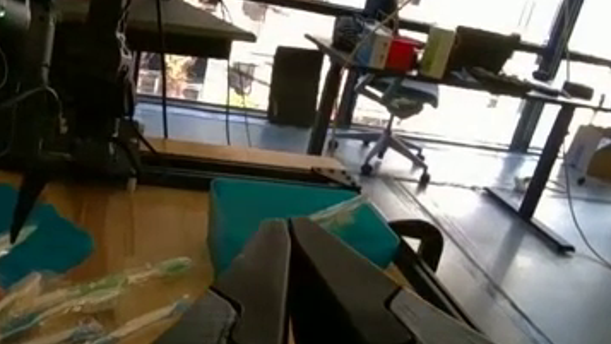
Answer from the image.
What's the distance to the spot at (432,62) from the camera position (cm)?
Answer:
The spot at (432,62) sits about 249.0 centimeters away.
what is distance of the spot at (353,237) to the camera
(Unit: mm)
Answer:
Depth: 575 millimeters.
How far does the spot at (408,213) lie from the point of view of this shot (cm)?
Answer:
Close to 304.2 centimeters.
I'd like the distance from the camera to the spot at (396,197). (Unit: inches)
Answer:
Approximately 126.2 inches.
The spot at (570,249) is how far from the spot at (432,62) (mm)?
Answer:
The distance is about 1305 millimeters.
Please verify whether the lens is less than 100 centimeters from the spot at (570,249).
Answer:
No.
